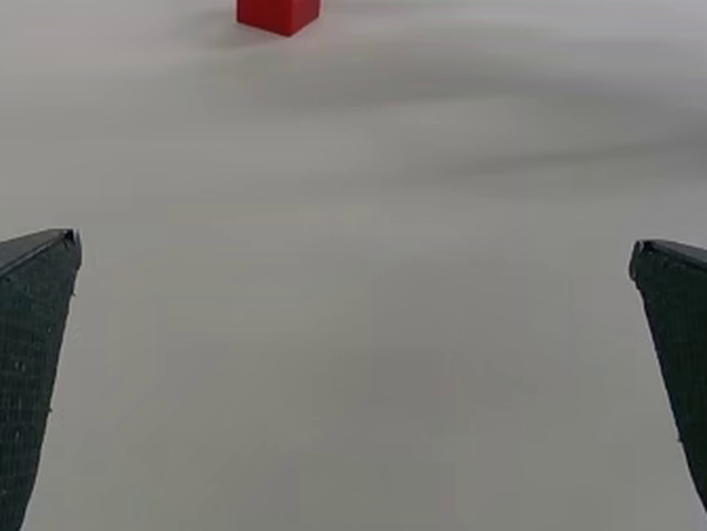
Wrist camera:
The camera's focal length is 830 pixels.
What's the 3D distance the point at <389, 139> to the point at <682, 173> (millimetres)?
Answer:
109
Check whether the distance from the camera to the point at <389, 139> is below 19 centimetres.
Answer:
No.
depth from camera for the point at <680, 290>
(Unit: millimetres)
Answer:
94
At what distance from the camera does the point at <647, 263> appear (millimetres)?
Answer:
104
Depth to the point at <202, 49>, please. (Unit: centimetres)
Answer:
36.8
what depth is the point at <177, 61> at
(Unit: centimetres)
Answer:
35.8
